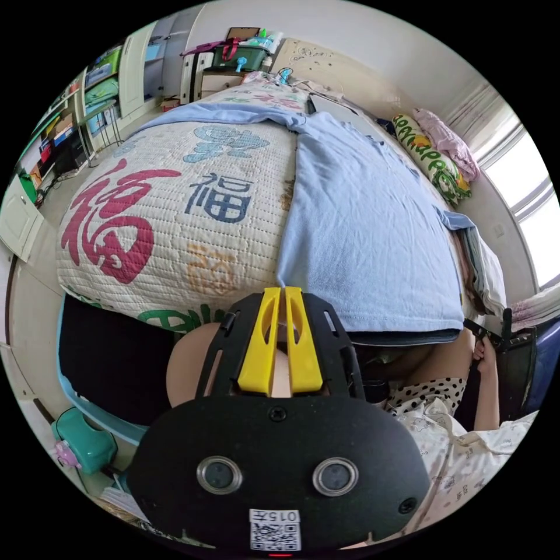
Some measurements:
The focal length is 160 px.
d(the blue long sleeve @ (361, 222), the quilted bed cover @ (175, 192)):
383 millimeters
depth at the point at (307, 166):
346 millimeters
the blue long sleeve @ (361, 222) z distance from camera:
323 millimeters
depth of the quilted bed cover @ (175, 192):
231 millimeters
